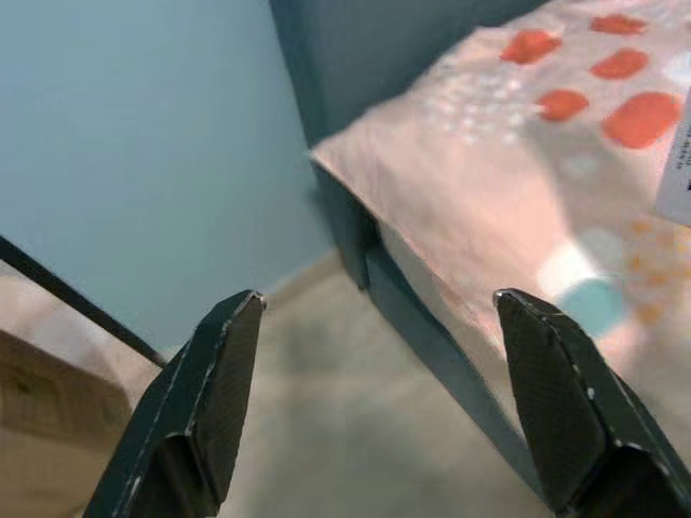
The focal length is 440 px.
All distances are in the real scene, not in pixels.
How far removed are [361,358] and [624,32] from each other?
65.0 cm

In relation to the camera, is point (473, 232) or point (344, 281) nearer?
point (473, 232)

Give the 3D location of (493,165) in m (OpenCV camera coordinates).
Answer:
(0.127, -0.083, 0.399)

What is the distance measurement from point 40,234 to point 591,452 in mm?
662

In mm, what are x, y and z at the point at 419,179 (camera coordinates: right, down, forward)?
(65, -76, 431)

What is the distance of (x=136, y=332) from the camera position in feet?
2.58

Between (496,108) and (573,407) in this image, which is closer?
(573,407)

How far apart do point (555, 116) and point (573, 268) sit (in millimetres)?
154

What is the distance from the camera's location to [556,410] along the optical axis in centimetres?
8.1

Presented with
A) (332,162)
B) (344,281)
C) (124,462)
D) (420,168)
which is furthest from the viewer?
(344,281)

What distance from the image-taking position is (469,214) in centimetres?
39.3

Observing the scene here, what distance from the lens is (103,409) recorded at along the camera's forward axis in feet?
2.61

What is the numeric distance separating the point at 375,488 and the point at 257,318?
0.77 m

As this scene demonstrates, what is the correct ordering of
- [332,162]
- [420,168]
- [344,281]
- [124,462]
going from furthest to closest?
[344,281] → [332,162] → [420,168] → [124,462]

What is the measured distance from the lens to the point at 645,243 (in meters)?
0.34

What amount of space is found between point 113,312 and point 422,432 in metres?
0.57

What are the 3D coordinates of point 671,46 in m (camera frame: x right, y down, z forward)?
(0.312, -0.207, 0.439)

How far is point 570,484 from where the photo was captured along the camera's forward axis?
2.96 inches

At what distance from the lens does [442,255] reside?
42.0 centimetres

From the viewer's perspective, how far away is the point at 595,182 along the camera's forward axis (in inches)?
14.26

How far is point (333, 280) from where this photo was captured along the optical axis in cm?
99.5

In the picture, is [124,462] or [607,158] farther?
[607,158]

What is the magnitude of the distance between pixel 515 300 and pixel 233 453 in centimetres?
7.0
